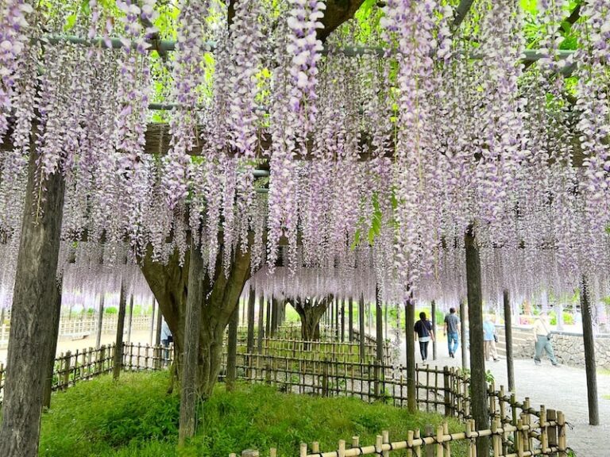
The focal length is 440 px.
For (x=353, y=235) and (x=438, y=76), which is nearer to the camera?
(x=438, y=76)

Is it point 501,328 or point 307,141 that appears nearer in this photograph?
point 307,141

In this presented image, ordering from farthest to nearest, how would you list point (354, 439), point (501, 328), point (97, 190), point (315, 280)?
point (501, 328) > point (315, 280) > point (97, 190) > point (354, 439)

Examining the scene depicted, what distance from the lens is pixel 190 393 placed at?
5117 millimetres

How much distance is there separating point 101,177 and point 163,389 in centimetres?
482

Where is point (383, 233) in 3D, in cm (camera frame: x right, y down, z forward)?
(83, 6, 466)

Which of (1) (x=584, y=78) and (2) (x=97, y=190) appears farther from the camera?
(2) (x=97, y=190)

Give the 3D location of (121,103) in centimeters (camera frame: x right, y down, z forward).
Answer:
(-101, -69, 241)

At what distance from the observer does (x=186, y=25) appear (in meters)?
1.93

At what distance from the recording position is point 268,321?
1622 cm

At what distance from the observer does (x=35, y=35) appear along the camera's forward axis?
2.32 metres

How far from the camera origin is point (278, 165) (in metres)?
2.31

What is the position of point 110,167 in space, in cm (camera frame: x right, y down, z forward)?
(-135, -43, 304)

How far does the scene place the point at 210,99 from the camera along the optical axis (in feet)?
10.1

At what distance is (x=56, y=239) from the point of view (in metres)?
2.68

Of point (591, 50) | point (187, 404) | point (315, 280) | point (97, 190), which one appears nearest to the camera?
point (591, 50)

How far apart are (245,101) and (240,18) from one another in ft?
1.22

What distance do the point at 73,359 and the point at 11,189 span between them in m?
10.6

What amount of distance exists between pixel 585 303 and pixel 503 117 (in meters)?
6.27

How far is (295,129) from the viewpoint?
2250 mm

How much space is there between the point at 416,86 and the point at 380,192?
5.20ft

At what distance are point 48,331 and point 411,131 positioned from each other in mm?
2347

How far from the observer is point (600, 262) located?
591 cm
